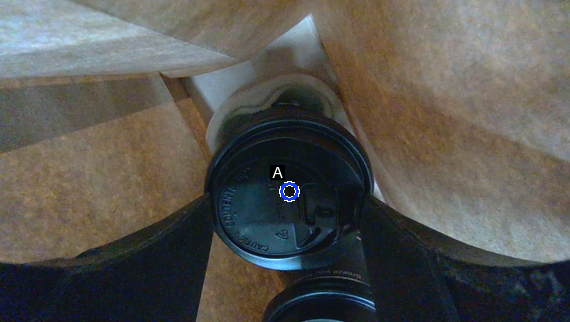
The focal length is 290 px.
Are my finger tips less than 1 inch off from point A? Yep
